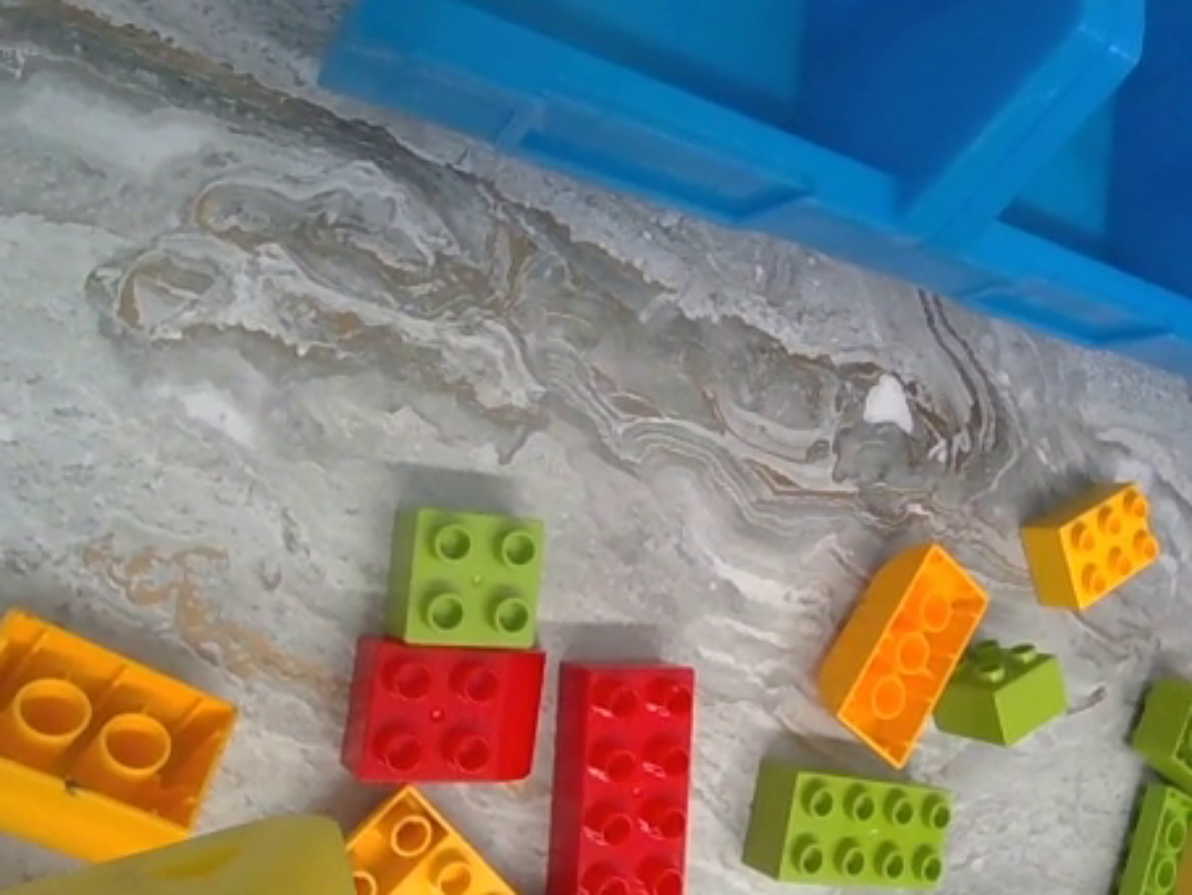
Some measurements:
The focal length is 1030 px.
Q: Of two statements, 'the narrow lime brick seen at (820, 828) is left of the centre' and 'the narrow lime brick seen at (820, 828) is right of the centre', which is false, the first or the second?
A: the first
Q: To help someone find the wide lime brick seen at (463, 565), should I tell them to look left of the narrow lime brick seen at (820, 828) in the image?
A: yes
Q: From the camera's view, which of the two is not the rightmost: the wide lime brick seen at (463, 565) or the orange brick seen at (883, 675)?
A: the wide lime brick
